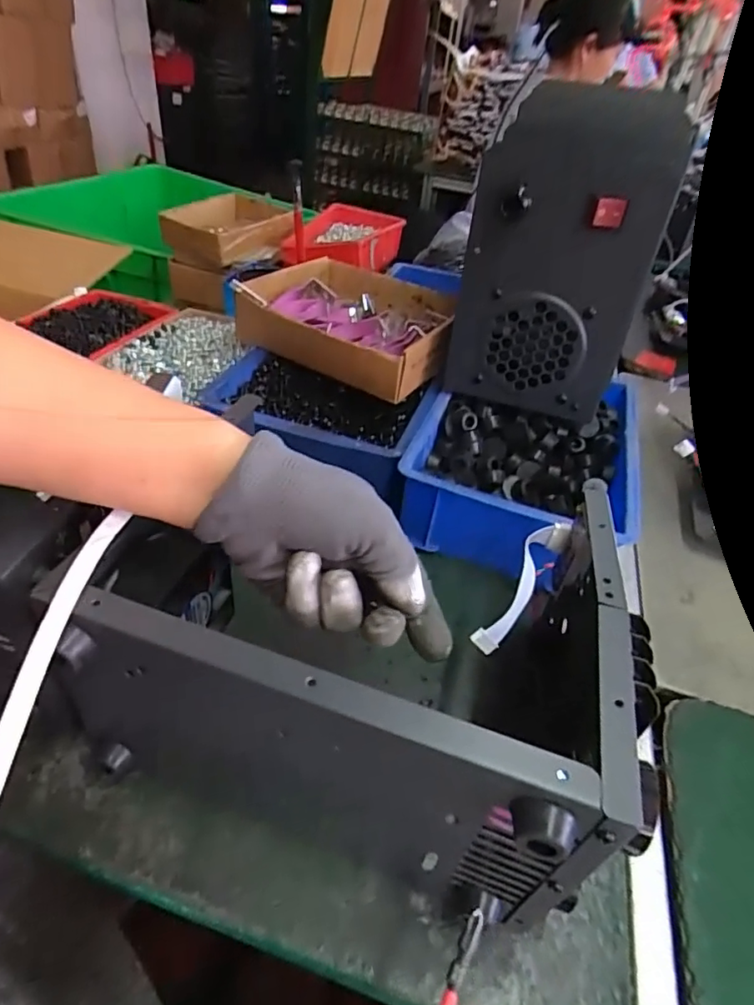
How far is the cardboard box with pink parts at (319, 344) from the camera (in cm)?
61.8
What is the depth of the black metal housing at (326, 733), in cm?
33.2
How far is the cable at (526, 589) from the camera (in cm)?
35.9
